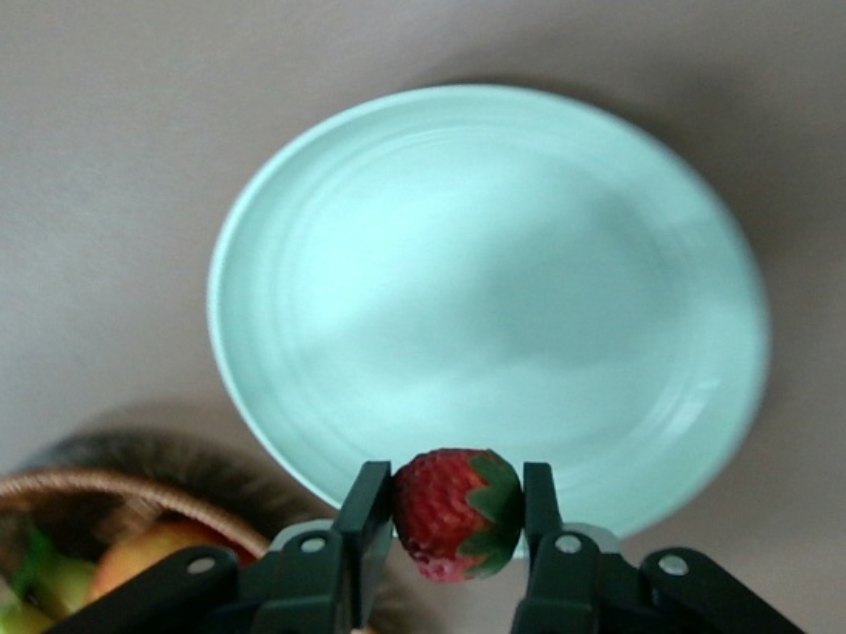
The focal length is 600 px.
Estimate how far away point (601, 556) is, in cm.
11.5
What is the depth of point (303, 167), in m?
0.200
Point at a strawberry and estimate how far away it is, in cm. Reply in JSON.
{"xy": [456, 511], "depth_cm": 13.9}
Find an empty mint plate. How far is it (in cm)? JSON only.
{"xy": [488, 279], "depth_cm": 22.5}
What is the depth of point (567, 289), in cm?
22.3
